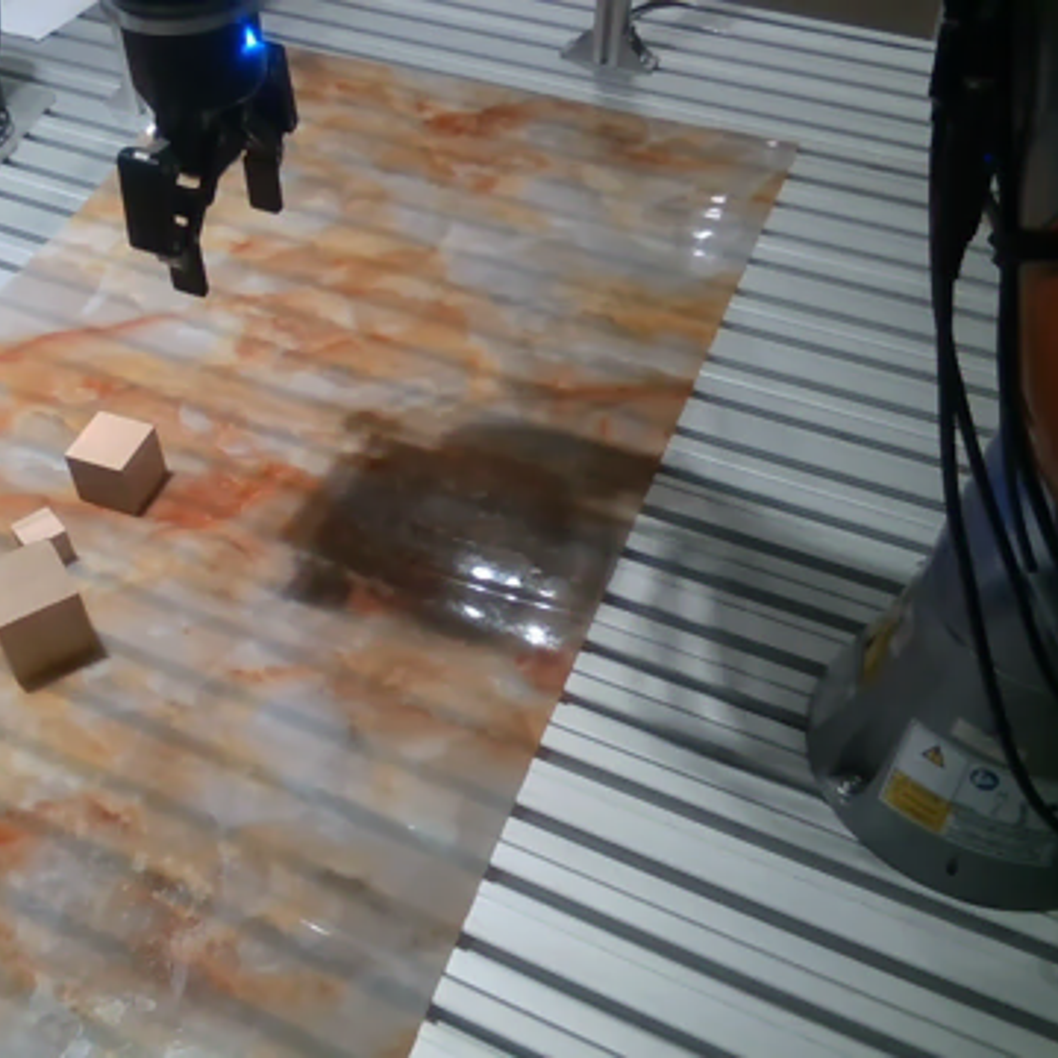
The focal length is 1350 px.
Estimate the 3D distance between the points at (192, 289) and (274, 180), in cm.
9.7
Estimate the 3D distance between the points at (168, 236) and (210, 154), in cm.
5.3
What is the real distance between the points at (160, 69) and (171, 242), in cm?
9.2
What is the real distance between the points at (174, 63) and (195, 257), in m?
0.115
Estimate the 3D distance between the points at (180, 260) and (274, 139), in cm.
10.4
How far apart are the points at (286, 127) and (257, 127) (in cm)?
4.7
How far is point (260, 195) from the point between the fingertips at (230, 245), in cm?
4.4
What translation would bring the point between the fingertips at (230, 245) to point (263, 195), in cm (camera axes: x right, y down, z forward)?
1.8, -3.5, 1.8
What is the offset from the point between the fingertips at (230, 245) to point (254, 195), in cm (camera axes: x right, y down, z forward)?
1.2, -3.6, 2.1
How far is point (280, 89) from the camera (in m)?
0.809
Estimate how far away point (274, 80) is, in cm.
80.0
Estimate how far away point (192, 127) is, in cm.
74.0
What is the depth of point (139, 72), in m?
0.723
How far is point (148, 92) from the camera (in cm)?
72.8
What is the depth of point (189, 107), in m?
0.725
